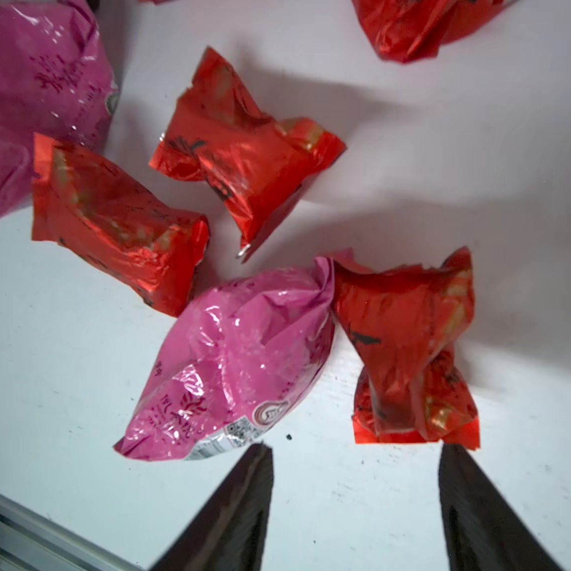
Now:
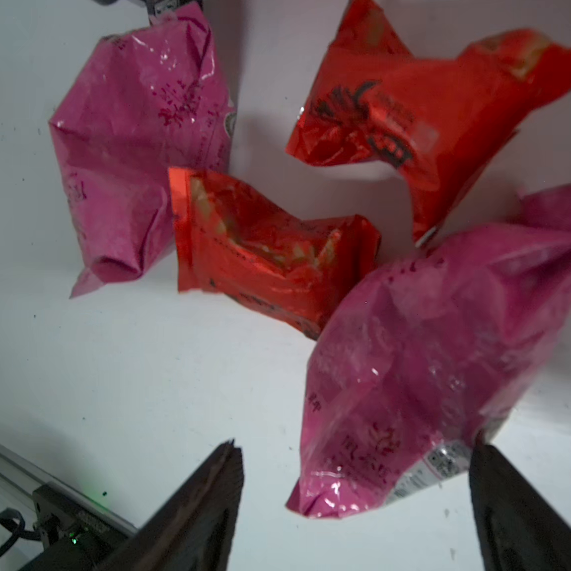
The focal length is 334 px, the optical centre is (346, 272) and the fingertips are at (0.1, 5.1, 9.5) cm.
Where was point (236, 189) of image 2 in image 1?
[100, 167]
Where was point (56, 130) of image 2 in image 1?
out of view
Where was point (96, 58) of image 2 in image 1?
out of view
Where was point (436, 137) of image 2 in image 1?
[247, 185]
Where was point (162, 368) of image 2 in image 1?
[9, 312]
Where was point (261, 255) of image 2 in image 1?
[107, 230]
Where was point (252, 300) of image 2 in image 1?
[97, 262]
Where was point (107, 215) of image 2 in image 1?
out of view
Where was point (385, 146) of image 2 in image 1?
[215, 185]
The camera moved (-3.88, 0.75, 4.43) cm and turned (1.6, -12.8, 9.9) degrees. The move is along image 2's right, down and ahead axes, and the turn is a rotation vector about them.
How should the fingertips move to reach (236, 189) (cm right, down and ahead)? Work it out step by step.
Same point in image 1: (100, 167)
Lens distortion: small
Without the rotation = (100, 167) rotated by (-1.6, 12.8, -9.9) degrees = (190, 222)
Shift in x = 190 − 236 = -46 px
Pixels from centre = 190 − 346 = -156 px
Depth = (focal length × move right − pixels from centre × move ahead) ÷ shift = (334 × (-3.88) − (-156) × 4.43) ÷ (-46) = (-1295.92 − (-691.08)) ÷ (-46) = -604.84 ÷ (-46) = 13.1 cm
Right of the camera ≈ -4.4 cm
Down from the camera ≈ -3.1 cm
Offset = (right, down, depth) − fingertips = (-4.4, -3.1, 13.1) − (0.1, 5.1, 9.5) = (-4.5, -8.2, 3.6) cm
Would closing now pinch that exact spot? no
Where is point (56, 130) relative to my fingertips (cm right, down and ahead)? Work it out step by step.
Same point in image 1: out of view, so can't triangulate
Depth by eye ≈ 13.1 cm
Right of the camera ≈ -11.4 cm
Down from the camera ≈ -5.2 cm
Offset = (right, down, depth) − fingertips = (-11.4, -5.2, 13.1) − (0.1, 5.1, 9.5) = (-11.5, -10.3, 3.6) cm
Would closing now pinch that exact spot? no
